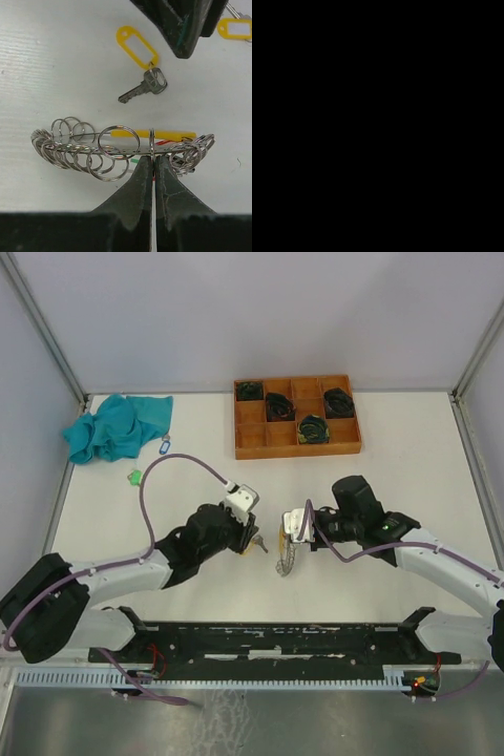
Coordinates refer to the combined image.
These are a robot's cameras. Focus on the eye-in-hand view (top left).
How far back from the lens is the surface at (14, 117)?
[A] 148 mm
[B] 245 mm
B

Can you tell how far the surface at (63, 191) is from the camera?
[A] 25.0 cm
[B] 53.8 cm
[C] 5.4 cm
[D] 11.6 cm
A

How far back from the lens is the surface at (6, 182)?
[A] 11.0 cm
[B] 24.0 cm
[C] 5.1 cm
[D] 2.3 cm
B

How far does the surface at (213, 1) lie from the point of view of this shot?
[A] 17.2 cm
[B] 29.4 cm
A

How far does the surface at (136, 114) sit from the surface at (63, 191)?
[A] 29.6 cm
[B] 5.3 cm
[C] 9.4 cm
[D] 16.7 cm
C

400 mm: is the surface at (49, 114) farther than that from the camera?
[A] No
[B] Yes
A

